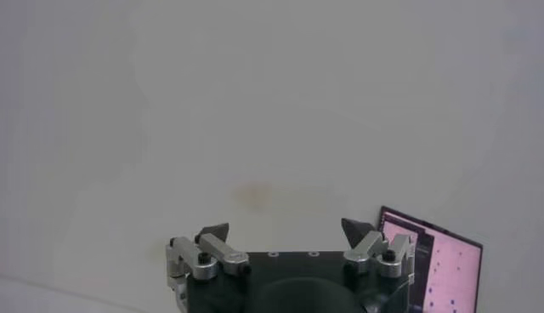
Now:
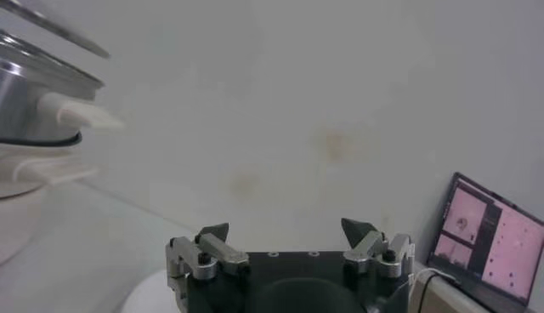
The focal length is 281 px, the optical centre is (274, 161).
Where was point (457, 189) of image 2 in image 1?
[385, 222]
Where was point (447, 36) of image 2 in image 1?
[352, 79]
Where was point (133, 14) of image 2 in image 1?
[34, 93]
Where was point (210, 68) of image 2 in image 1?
[118, 137]
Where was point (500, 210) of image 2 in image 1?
[432, 237]
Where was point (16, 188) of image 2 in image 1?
out of view
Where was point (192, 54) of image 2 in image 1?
[98, 125]
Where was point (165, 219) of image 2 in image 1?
[79, 296]
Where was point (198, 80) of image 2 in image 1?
[106, 150]
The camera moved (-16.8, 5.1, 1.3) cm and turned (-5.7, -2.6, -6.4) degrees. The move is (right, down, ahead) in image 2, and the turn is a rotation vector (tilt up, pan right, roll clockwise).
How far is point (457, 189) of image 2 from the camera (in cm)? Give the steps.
In image 1: (385, 222)
Lens distortion: small
With the camera's turn undone = (385, 222) rotated by (5.7, 2.6, 6.4) degrees = (392, 207)
Shift in x = 392 − 457 = -65 px
Pixels from centre = 392 − 274 = 118 px
Depth = (focal length × move right − pixels from centre × move ahead) ÷ shift = (281 × (-16.8) − 118 × 1.3) ÷ (-65) = (-4720.8 − 153.4) ÷ (-65) = -4874.2 ÷ (-65) = 75.0 cm
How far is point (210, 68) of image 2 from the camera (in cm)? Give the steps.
In image 1: (118, 137)
Lens distortion: small
With the camera's turn undone = (118, 137) rotated by (5.7, 2.6, 6.4) degrees = (137, 93)
Shift in x = 137 − 210 = -73 px
Pixels from centre = 137 − 274 = -137 px
Depth = (focal length × move right − pixels from centre × move ahead) ÷ shift = (281 × (-16.8) − (-137) × 1.3) ÷ (-73) = (-4720.8 − (-178.1)) ÷ (-73) = -4542.7 ÷ (-73) = 62.2 cm
